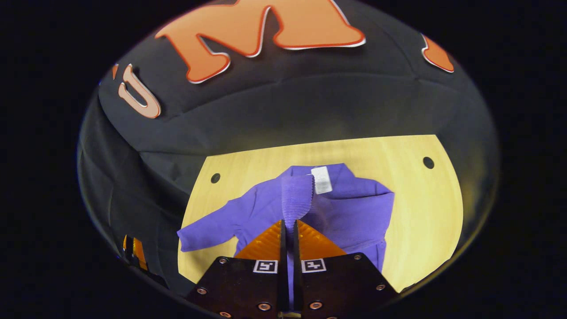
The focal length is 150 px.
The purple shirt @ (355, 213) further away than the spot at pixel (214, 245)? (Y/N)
N
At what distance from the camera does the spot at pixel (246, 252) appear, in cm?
Roughly 7.7 cm from the viewpoint.
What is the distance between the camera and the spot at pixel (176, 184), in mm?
Close to 662 mm.
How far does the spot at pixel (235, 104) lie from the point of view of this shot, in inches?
I'd say 12.6 in.
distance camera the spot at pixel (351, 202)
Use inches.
The camera is 12.6 in from the spot at pixel (351, 202).
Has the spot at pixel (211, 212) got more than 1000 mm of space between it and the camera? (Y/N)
N
